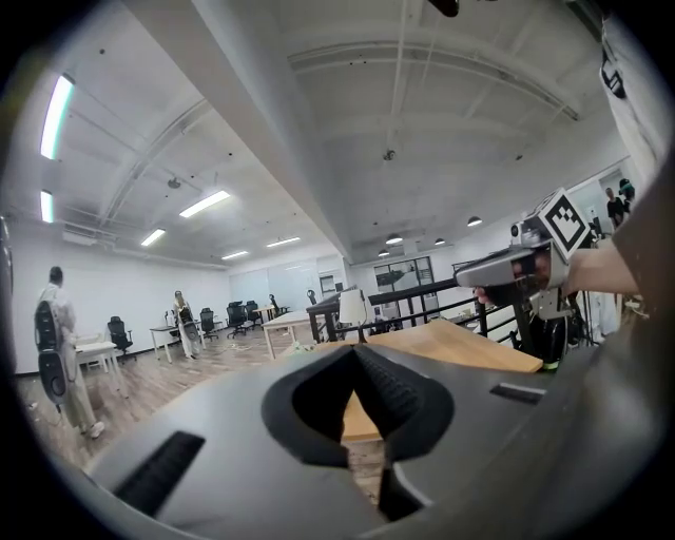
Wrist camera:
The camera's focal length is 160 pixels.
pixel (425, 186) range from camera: 397 centimetres
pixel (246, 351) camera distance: 294 centimetres
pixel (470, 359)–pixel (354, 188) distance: 399 centimetres
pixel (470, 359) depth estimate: 49 centimetres
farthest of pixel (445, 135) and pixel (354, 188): pixel (354, 188)
